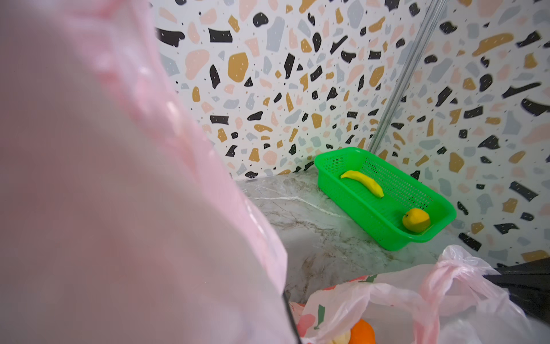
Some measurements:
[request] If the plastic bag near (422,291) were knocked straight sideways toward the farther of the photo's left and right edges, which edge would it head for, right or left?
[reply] left
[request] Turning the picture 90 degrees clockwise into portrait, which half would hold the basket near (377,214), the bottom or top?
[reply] bottom
